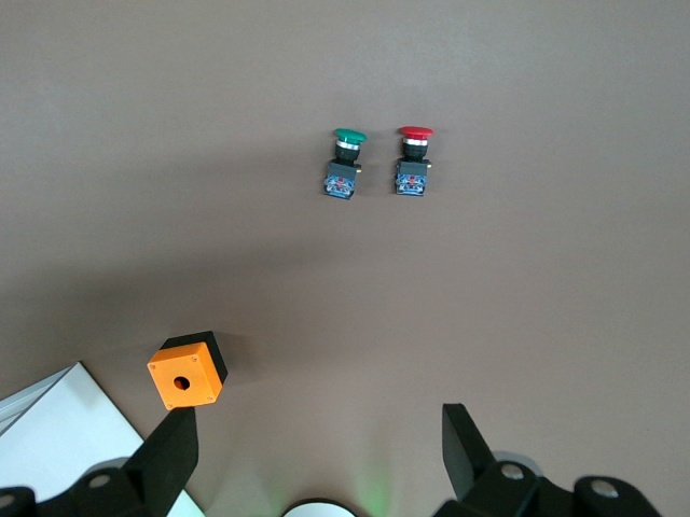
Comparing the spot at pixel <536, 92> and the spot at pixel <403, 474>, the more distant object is the spot at pixel <403, 474>.
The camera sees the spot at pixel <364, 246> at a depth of 0.555 m.
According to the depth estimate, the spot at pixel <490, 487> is 0.100 m from the camera.
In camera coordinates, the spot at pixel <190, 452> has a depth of 0.147 m.
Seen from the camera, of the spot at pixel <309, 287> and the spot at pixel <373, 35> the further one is the spot at pixel <309, 287>.
